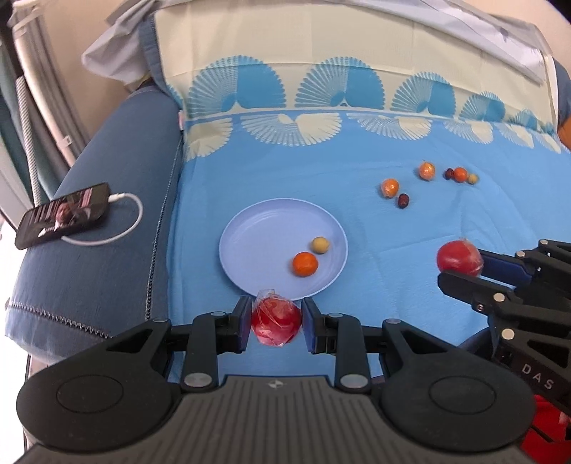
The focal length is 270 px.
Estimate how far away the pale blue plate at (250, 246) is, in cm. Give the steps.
Physical span ≈ 20.1 cm
Opposite edges: (220, 240), (347, 256)
Span in the image = √((347 − 220)² + (256 − 240)²) = 128 px
Distance from the camera = focal length × physical span ÷ span in the image = 270 × 20.1 ÷ 128 = 42.4 cm
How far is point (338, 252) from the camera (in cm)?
40.9
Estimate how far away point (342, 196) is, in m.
0.506
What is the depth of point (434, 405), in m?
0.045
